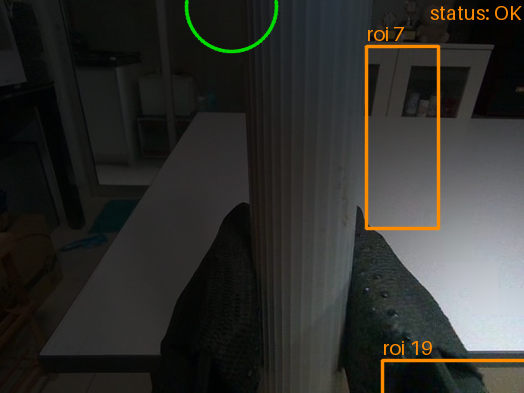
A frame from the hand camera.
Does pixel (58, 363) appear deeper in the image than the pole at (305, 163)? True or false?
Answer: True.
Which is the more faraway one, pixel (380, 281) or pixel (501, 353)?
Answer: pixel (501, 353)
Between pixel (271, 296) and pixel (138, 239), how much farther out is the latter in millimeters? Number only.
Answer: 271
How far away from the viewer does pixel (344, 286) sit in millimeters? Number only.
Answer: 65
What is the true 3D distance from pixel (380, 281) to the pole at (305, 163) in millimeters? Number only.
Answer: 26
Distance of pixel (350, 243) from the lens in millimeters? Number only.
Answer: 64
